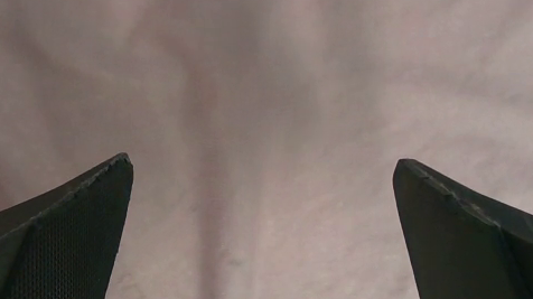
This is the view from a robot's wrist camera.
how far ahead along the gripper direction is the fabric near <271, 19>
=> about 6 cm
